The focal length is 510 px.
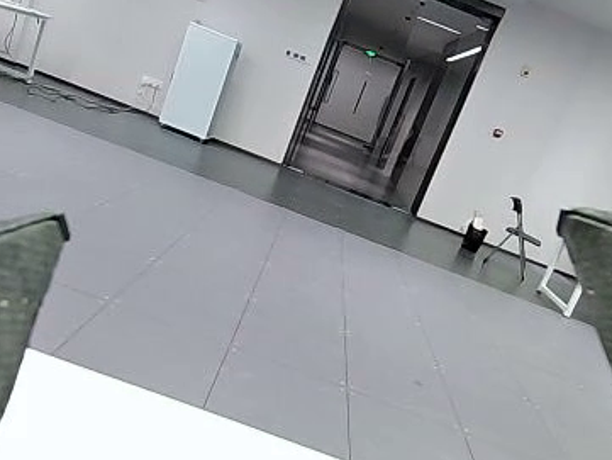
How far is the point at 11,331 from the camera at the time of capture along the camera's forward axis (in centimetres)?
8.6

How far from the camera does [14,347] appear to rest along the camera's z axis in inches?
3.45

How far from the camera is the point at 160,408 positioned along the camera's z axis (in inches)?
18.07

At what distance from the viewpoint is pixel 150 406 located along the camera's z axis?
45.7 centimetres

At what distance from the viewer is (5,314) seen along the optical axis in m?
0.085
